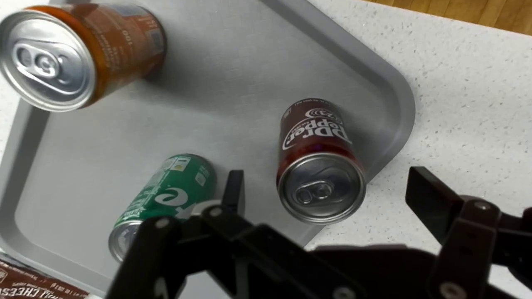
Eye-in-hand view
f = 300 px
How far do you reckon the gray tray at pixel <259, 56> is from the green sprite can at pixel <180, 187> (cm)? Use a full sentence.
The straight-line distance between the gray tray at pixel <259, 56> and the green sprite can at pixel <180, 187> is 12.8 cm.
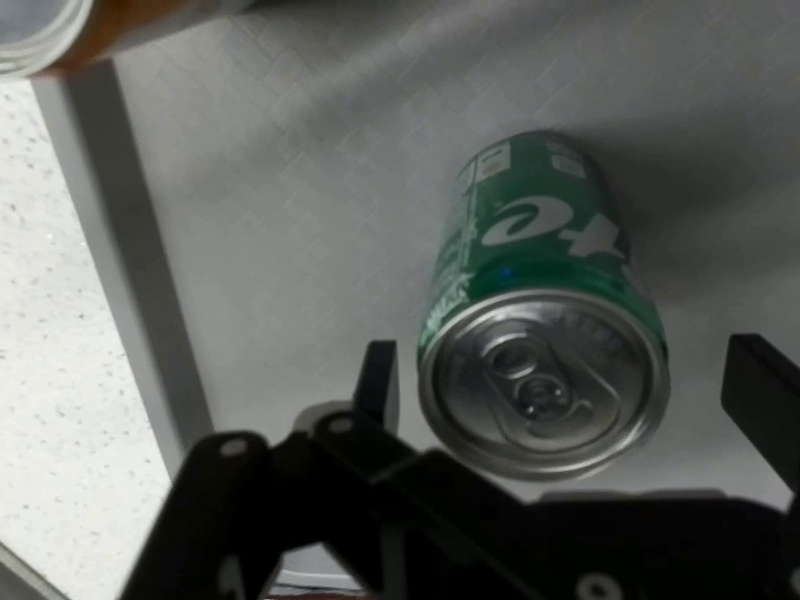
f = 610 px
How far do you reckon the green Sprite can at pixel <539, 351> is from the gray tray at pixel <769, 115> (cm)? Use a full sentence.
The straight-line distance between the green Sprite can at pixel <539, 351> and the gray tray at pixel <769, 115> is 13.5 cm.
